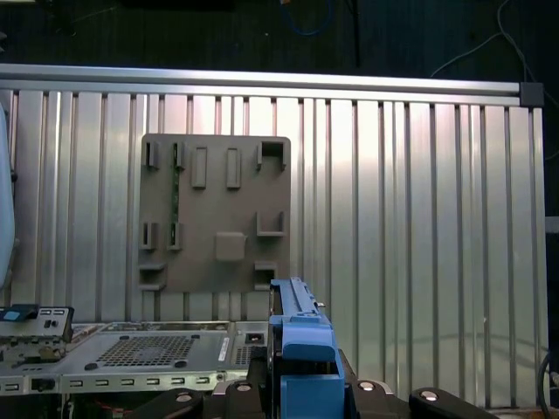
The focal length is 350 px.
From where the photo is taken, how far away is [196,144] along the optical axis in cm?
47.1

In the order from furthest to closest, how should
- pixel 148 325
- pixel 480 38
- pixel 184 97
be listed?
1. pixel 480 38
2. pixel 184 97
3. pixel 148 325

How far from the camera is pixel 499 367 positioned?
0.51 m

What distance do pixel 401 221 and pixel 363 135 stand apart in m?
0.14

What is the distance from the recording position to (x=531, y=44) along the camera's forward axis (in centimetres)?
140.7

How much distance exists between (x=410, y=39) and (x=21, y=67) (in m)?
1.35

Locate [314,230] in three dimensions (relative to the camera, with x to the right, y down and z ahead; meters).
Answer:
(0.050, 0.023, 0.495)

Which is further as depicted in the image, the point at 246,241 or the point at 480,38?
the point at 480,38

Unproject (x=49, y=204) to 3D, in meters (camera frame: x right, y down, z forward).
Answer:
(-0.315, -0.012, 0.468)

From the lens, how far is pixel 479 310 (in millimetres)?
508

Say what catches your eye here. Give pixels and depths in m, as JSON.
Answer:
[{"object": "plate", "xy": [219, 210], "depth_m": 0.473}]

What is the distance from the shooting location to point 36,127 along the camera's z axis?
1.543 feet

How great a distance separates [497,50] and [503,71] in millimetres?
91

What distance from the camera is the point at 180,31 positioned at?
4.265 ft

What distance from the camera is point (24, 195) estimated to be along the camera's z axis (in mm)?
465

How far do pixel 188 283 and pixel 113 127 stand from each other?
0.24 m

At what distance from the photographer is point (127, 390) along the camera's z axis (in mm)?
301

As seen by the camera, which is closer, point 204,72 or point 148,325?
point 148,325
